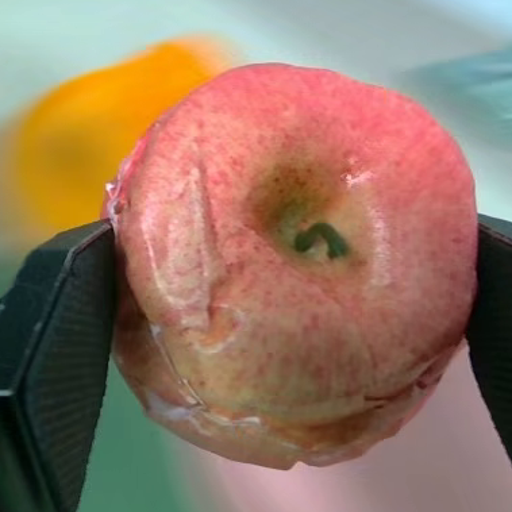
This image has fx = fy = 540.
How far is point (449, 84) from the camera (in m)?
0.428
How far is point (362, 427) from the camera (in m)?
0.080
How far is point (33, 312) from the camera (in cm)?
6.6
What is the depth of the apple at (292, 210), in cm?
8.9
